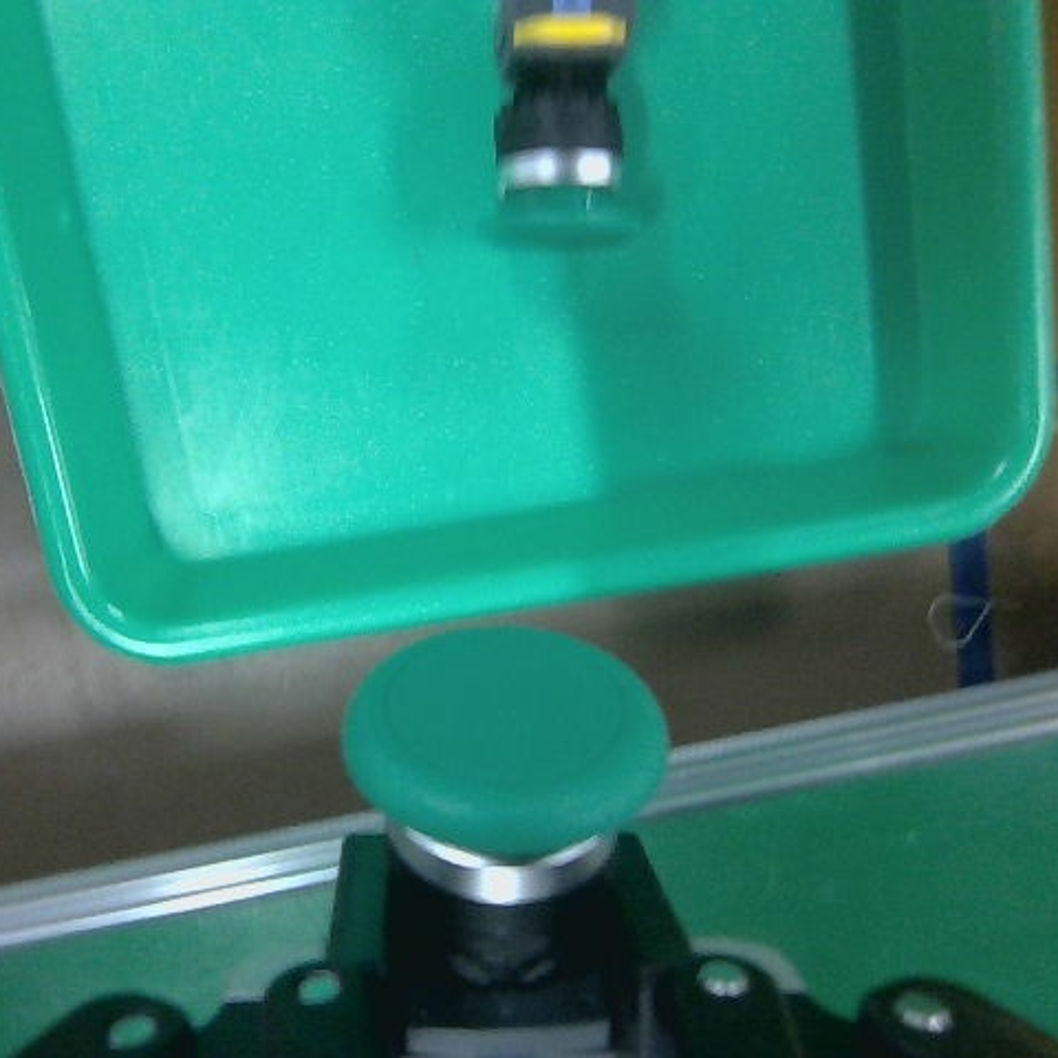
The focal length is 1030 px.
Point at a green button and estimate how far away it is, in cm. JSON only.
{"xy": [510, 743], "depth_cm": 13.0}
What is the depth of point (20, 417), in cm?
25.0
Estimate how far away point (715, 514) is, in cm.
26.5
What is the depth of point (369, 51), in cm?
25.5
